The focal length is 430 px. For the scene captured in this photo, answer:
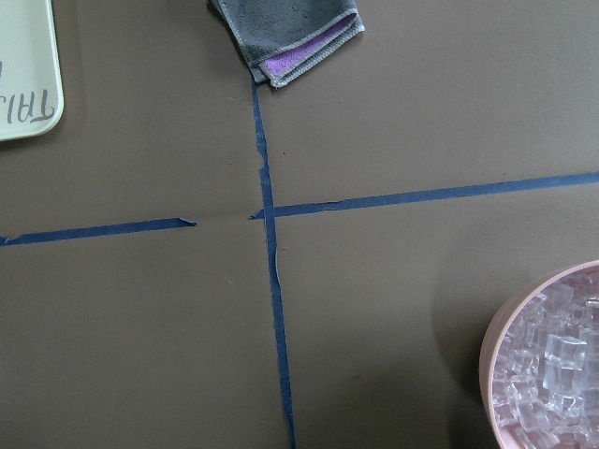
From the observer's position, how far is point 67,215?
0.439m

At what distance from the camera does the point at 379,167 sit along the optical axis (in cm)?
42.7

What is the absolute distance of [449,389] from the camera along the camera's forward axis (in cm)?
42.1

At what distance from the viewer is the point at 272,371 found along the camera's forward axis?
42.9cm

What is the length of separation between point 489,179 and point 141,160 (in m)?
0.346

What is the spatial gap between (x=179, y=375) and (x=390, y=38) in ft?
1.298

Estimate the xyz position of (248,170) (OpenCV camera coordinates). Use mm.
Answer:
(-52, -52, 432)

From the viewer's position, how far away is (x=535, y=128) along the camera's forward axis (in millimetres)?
421

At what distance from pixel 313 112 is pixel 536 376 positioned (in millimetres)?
312

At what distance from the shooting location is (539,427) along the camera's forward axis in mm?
362

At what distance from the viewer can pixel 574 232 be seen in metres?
0.418

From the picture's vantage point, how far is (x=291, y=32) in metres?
0.422

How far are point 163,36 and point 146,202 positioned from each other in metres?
0.168

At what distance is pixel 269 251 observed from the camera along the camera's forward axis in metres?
0.431

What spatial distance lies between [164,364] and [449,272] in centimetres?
29.7

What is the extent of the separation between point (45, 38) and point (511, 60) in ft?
1.538

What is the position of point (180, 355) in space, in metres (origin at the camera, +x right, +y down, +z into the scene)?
(-0.121, 0.133, 0.433)

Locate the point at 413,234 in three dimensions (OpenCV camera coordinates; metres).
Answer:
(0.110, 0.011, 0.425)
